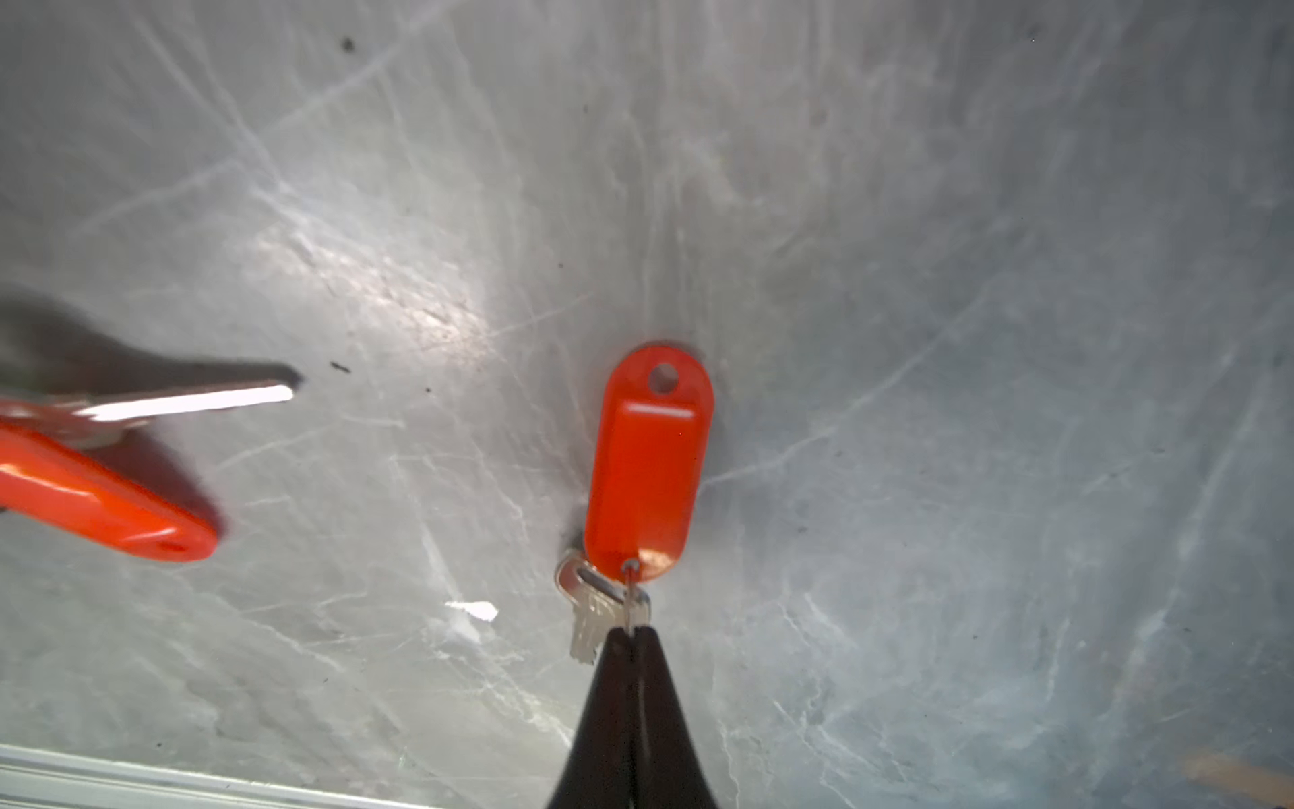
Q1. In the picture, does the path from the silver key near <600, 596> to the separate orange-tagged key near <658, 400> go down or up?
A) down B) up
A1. B

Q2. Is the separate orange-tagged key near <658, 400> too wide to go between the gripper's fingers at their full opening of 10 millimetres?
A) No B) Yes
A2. B

